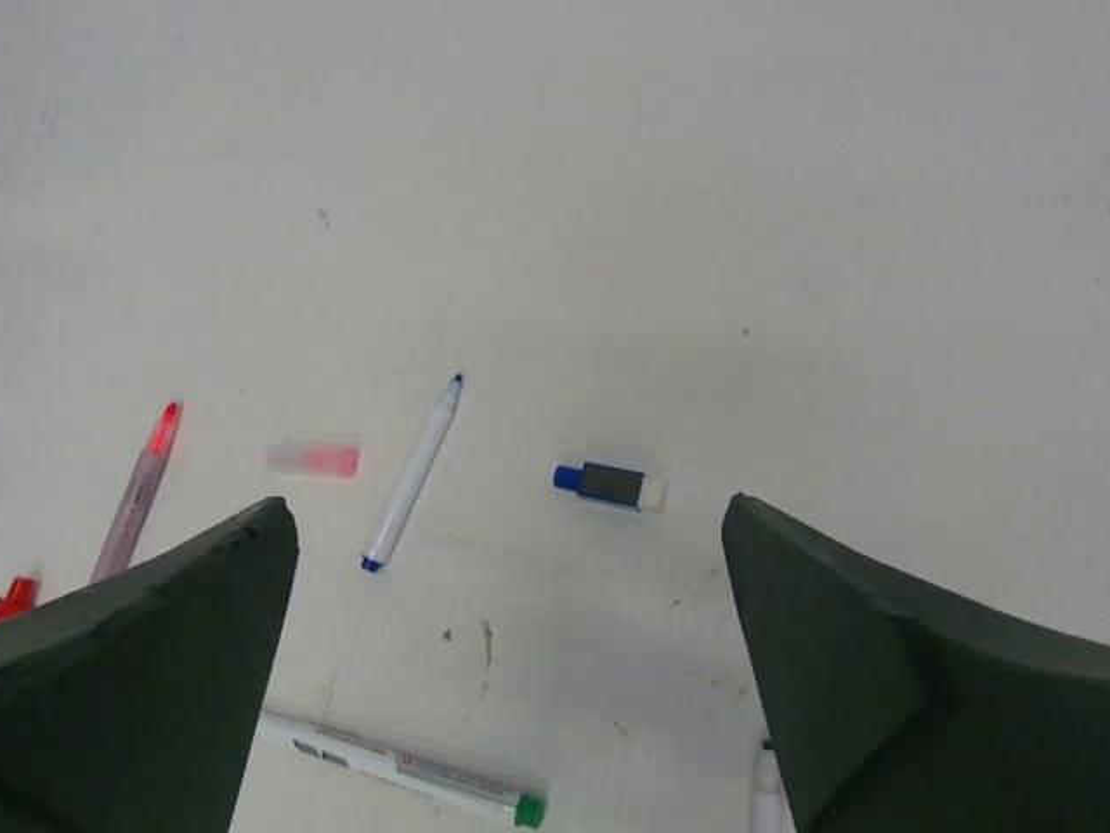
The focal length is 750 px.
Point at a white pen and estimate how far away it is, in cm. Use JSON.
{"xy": [422, 459], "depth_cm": 30.3}
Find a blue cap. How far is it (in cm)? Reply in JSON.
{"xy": [564, 476], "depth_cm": 28.0}
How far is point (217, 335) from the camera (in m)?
0.36
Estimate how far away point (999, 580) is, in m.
0.23
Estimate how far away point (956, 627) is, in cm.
8.2
